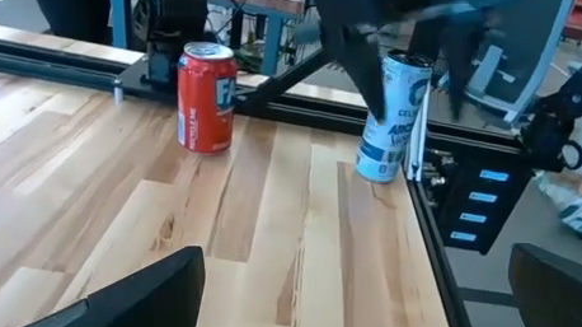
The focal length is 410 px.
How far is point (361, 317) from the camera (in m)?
0.35
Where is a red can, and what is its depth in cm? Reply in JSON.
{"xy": [207, 65], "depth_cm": 45.0}
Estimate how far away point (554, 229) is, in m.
2.24
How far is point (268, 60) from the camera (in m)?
1.68
